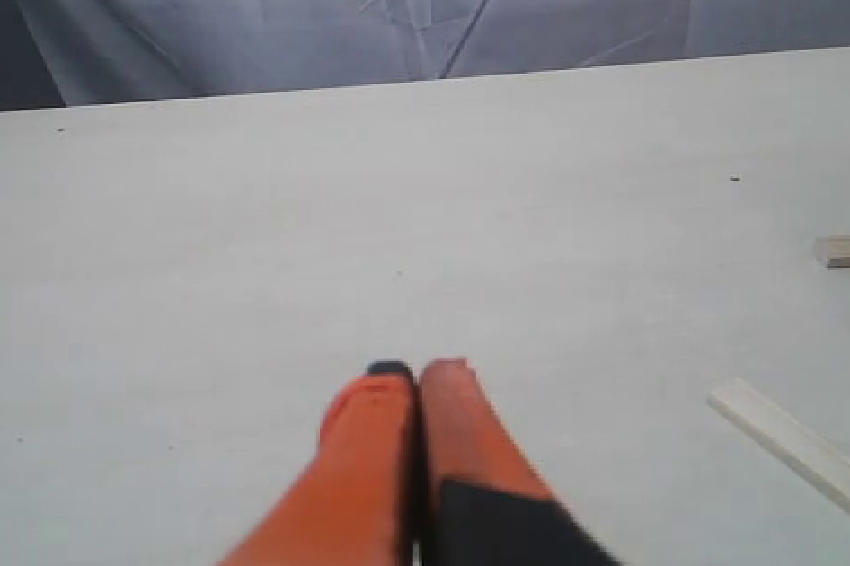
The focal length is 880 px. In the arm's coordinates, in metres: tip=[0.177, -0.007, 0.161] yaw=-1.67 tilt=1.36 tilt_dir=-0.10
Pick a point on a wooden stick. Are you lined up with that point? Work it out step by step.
Wooden stick: at (847, 484)
Going straight down, the gripper lands: below the picture
Error right in the picture ≈ 0.163 m
Error up in the picture ≈ 0.143 m
Picture right, in the arm's axes = (cos(yaw), sin(yaw)) = (cos(-1.67), sin(-1.67)) = (-0.099, -0.995)
Picture up, in the arm's axes = (-sin(yaw), cos(yaw)) = (0.995, -0.099)
Move = error right × picture right + error up × picture up = 0.163 × (-0.099, -0.995) + 0.143 × (0.995, -0.099) = (0.126, -0.176) m
Target = tip + move = (0.177, -0.007) + (0.126, -0.176) = (0.303, -0.183) m
Distance to move = √(0.126² + (-0.176)²) = 0.216 m
Lined up (within 0.02 m)? 0.216 ≥ 0.02, so no
